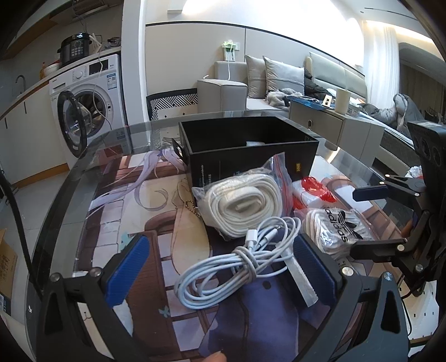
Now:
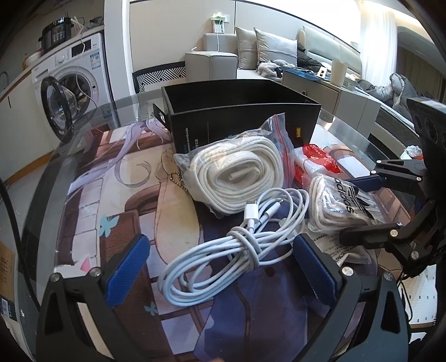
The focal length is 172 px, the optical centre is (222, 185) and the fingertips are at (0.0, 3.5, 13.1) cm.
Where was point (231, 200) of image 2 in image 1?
[237, 226]
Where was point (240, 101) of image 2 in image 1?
[248, 139]
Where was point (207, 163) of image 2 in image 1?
[218, 196]
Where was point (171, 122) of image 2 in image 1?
[189, 159]
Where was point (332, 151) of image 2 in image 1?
[330, 181]
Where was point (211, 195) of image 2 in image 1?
[221, 222]
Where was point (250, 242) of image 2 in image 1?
[250, 259]
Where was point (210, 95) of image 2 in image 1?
[221, 131]
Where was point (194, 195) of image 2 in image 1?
[206, 221]
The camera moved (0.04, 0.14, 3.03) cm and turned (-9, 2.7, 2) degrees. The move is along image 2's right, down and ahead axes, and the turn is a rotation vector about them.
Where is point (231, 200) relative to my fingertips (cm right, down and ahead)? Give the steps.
In image 1: (237, 226)
Lens distortion: small
With the camera's turn undone = (237, 226) rotated by (9, -2.7, -2) degrees = (230, 198)
Disparity in y = 198 - 200 = -2 px, too small to triangulate
Depth: about 12.9 cm
Right of the camera = (x - centre x) * depth / focal length = (231 - 222) * 12.9 / 172 = 0.7 cm
Down from the camera = (y - centre y) * depth / focal length = (200 - 185) * 12.9 / 172 = 1.1 cm
From the fingertips = (right, down, depth) - fingertips = (0.7, 1.1, 12.9) - (0.0, 3.5, 13.1) = (0.7, -2.4, -0.2) cm
Between the fingers? no
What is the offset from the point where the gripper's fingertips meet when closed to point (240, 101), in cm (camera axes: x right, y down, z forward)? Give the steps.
In image 1: (248, 139)
Lens distortion: small
With the camera's turn undone = (248, 139) rotated by (9, -2.7, -2) degrees = (239, 108)
Disparity in y = 108 - 101 = 7 px, too small to triangulate
Depth: about 24.9 cm
Right of the camera: about 3.0 cm
Down from the camera: about -13.3 cm
From the fingertips = (right, down, depth) - fingertips = (3.0, -13.3, 24.9) - (0.0, 3.5, 13.1) = (3.0, -16.8, 11.8) cm
Between the fingers? no
